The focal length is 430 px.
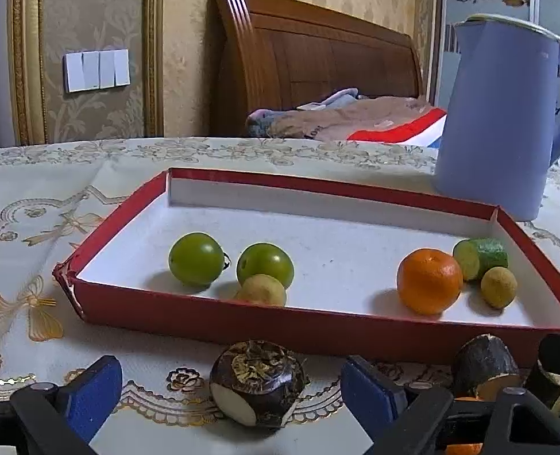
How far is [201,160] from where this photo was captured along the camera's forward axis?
52.9cm

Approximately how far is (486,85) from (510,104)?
1.38 inches

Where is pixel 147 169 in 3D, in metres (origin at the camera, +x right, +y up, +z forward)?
(-0.154, 0.069, 0.486)

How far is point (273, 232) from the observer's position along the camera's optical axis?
1.155 feet

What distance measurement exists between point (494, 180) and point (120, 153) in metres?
0.476

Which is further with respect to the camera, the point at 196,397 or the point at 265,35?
the point at 265,35

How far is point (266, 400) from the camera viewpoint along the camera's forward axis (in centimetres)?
16.8

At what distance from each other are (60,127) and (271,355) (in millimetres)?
860

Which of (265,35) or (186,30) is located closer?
(186,30)

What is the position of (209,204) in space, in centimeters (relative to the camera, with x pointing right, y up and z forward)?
(-6.4, 2.1, 38.6)

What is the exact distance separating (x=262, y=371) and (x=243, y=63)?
1.142 metres

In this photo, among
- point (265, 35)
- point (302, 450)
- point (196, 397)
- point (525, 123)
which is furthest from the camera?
point (265, 35)

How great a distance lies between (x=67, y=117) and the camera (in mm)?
856

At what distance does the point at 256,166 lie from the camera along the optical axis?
20.75 inches

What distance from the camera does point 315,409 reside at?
0.622 feet

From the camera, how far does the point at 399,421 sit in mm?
81

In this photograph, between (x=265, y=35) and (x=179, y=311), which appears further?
(x=265, y=35)

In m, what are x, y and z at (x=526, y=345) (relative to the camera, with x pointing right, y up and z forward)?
(0.142, -0.063, 0.209)

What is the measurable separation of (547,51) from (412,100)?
168.4 cm

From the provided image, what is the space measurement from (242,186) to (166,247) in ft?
0.327

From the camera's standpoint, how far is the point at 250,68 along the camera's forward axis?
121.1cm

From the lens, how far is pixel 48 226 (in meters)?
0.335

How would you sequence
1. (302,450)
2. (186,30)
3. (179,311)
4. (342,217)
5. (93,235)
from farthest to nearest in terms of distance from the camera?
1. (186,30)
2. (342,217)
3. (93,235)
4. (179,311)
5. (302,450)
